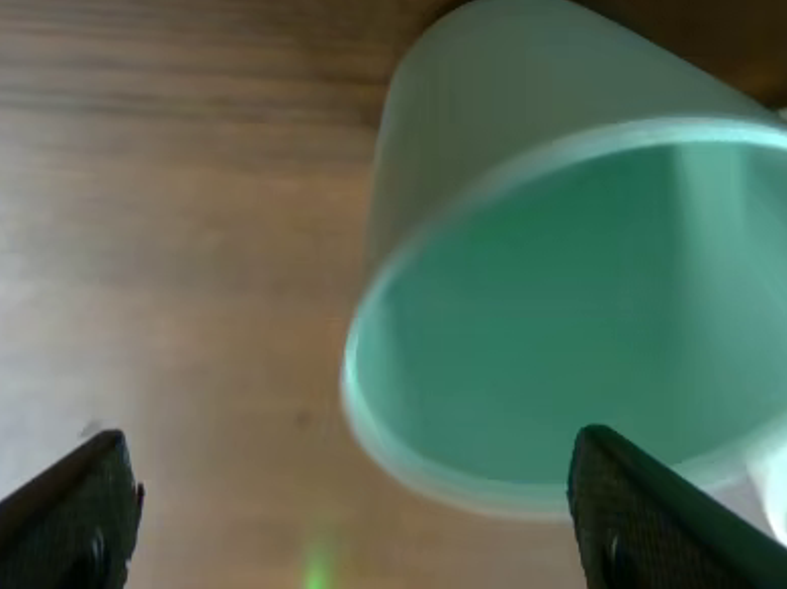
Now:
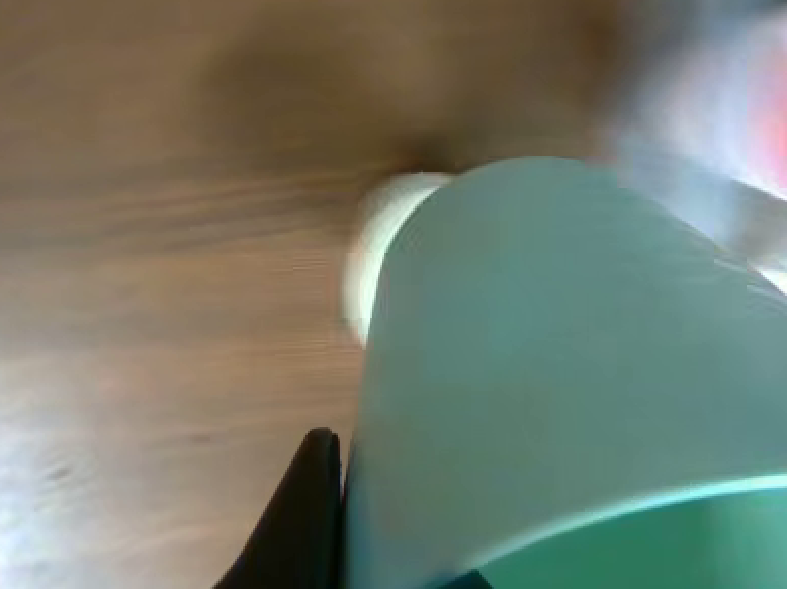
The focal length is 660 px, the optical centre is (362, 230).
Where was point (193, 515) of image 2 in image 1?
[271, 491]
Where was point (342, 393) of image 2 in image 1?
hidden
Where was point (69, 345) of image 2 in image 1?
[120, 275]
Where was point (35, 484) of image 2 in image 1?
[54, 431]
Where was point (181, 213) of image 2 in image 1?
[357, 100]
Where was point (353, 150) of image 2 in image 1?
[728, 42]
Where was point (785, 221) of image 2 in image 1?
out of view
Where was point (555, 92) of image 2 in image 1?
out of view
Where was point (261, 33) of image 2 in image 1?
out of view
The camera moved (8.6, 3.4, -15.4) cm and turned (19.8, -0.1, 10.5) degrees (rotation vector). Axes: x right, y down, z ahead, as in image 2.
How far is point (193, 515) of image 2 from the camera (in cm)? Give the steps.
In image 1: (271, 491)
Lens distortion: small
Corrected for the turn = (271, 491) rotated by (-19.8, 0.1, -10.5) degrees = (336, 827)
Shift in y = 827 - 515 = 312 px
Pixels from centre = 827 - 230 = 597 px
Depth = (focal length · move down - pixels from centre · move ahead) / shift = (660 · 3.4 - 597 · (-15.4)) / 312 = (2244 - (-9193.8)) / 312 = 11437.8 / 312 = 36.7 cm
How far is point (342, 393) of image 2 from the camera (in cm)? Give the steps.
In image 1: hidden, so can't triangulate
Depth by eye ≈ 35.2 cm
